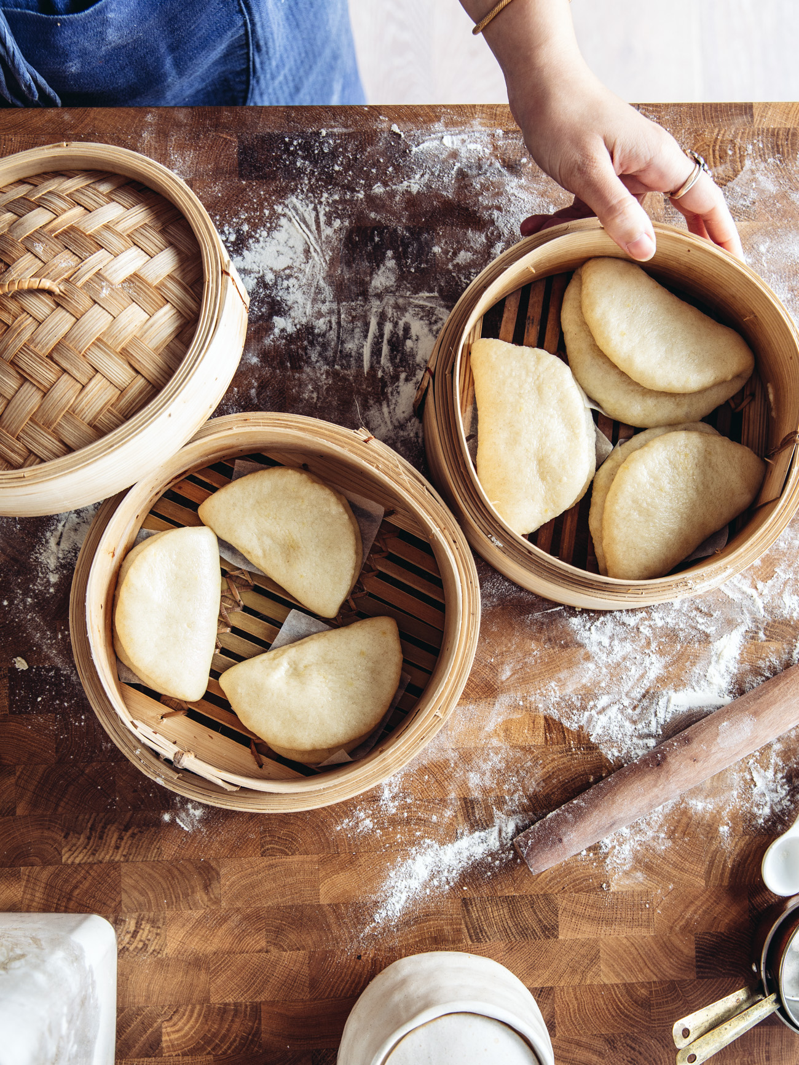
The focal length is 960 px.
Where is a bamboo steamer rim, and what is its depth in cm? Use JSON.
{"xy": [306, 442], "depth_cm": 47.6}
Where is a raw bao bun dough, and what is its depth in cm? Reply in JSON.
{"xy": [531, 434], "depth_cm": 49.6}
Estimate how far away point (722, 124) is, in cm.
56.2
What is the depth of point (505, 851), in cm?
53.8
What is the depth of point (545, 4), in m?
0.472
